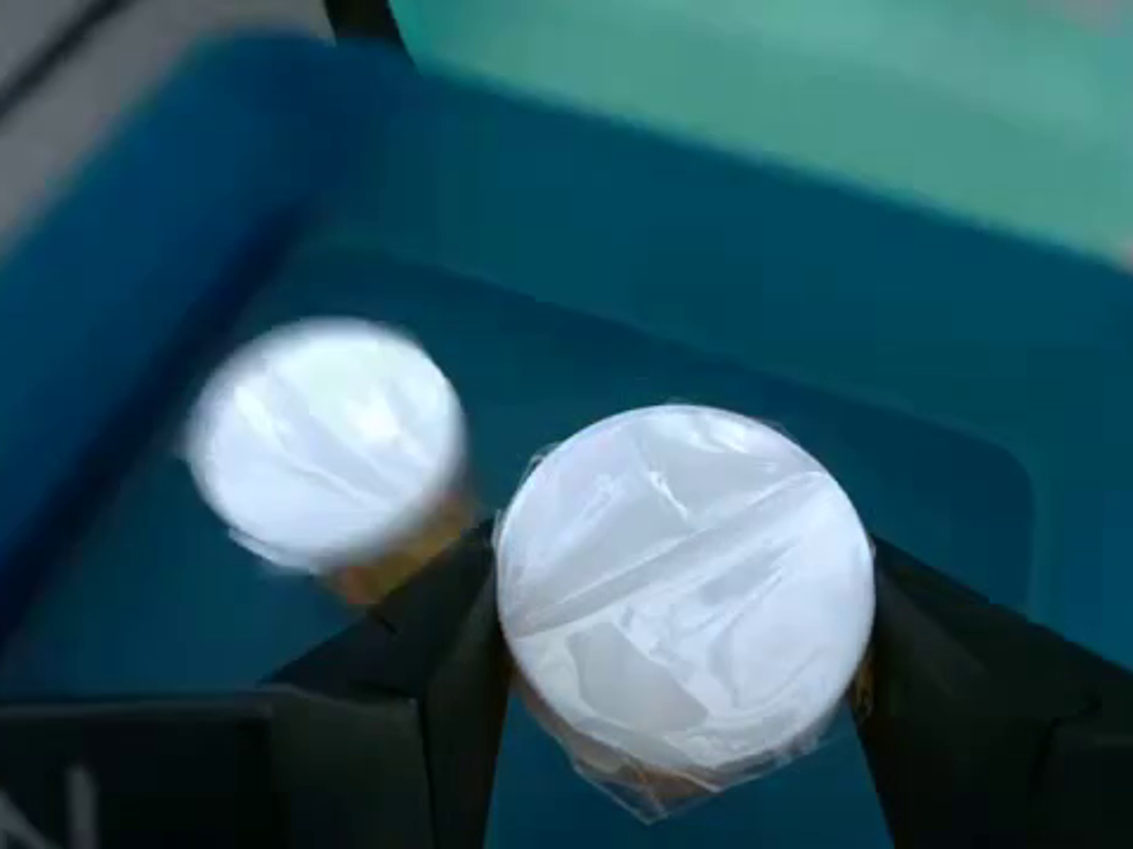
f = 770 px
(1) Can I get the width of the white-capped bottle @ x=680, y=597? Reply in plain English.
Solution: It's about 4.3 cm across.
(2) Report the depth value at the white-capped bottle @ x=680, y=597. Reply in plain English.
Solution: 8.9 cm from the camera.
